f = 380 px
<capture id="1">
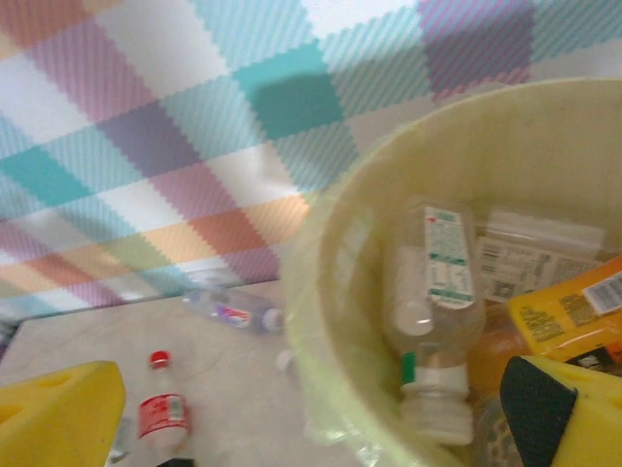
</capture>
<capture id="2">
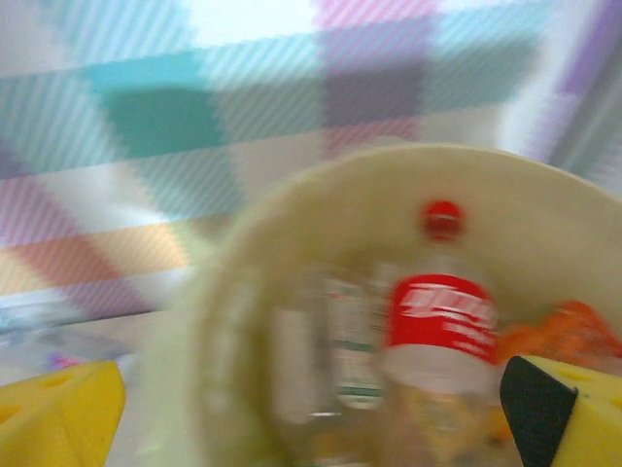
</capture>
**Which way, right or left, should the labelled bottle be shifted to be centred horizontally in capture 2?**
left

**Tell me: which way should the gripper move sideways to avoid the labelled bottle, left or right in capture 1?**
left

